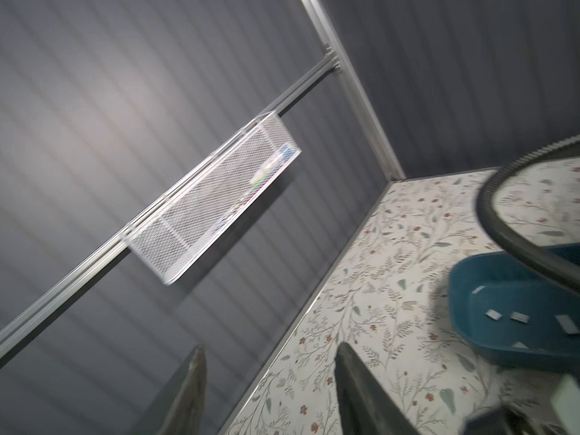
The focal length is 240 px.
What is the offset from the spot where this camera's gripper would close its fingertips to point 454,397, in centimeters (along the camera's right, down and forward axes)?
(25.4, 20.3, 29.8)

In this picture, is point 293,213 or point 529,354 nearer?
point 529,354

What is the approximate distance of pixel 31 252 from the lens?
15.40 inches

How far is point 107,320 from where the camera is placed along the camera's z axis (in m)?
0.461

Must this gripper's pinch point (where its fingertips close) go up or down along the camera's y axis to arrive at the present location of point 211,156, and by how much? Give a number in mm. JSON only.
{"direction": "up", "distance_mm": 185}

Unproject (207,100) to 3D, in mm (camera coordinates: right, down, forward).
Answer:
(-198, -262, 568)

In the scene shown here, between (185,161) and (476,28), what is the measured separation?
705 mm

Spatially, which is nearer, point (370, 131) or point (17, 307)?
point (17, 307)

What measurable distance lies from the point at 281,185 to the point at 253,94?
0.774 ft

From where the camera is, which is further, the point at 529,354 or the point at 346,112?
the point at 346,112

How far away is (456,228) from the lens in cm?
61.4

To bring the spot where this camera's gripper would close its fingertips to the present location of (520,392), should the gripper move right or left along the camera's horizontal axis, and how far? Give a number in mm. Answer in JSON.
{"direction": "right", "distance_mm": 319}

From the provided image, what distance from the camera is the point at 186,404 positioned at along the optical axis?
70 millimetres

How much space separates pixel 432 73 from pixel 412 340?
62.7cm

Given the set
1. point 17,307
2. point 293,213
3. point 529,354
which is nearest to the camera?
point 529,354

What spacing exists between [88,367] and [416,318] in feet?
2.139

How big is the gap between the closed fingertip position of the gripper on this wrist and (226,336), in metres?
0.583

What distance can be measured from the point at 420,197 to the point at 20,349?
986mm

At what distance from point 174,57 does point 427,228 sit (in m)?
0.726

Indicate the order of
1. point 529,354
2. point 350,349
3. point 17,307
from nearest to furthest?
1. point 350,349
2. point 529,354
3. point 17,307

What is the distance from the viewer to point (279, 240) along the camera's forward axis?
0.695 metres

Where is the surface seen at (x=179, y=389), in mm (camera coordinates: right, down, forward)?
(-32, 46, 68)

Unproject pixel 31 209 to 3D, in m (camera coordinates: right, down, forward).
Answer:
(-0.454, -0.013, 0.390)

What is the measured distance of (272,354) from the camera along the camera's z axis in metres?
0.683

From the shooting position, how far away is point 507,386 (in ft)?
1.211

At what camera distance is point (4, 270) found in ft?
1.221

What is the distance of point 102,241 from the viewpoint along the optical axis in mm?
452
